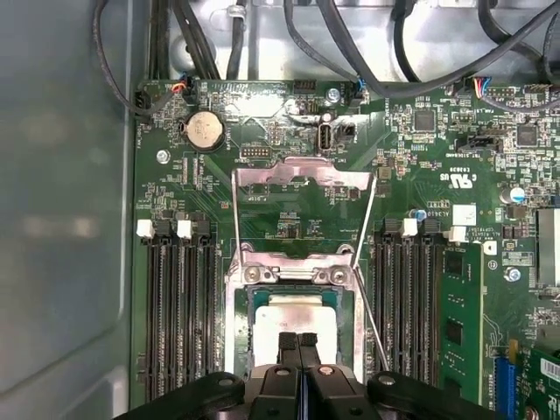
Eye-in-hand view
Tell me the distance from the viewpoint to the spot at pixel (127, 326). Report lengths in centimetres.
18.7 cm
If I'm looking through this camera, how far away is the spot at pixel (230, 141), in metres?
0.194 m
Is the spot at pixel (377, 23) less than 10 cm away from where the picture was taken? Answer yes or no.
no
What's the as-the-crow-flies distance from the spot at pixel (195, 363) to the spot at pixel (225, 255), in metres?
0.061 m
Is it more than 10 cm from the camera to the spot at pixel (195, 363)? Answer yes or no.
yes
